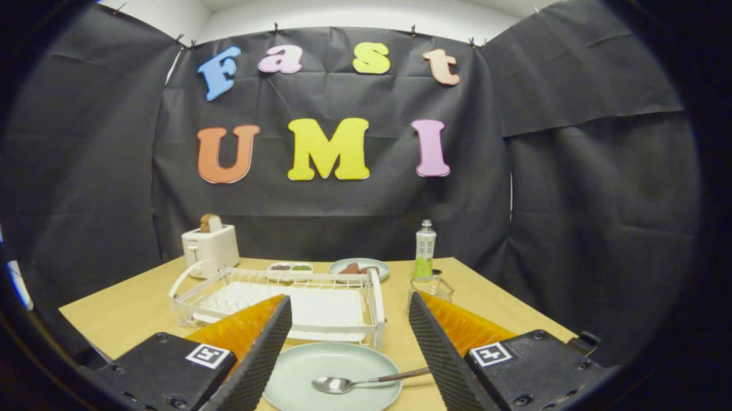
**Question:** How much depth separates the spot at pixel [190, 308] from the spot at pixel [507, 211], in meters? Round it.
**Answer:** 0.72 m

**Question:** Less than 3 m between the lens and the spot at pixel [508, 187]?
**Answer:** yes

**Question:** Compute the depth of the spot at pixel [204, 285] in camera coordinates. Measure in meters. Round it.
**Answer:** 0.42 m

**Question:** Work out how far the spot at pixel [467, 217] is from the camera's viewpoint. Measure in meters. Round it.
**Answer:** 1.03 m

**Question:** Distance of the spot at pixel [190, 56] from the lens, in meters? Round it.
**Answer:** 0.74 m

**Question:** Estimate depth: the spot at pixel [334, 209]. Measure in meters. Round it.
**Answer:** 0.97 m

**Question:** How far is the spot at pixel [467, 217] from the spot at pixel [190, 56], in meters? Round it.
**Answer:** 1.74 m

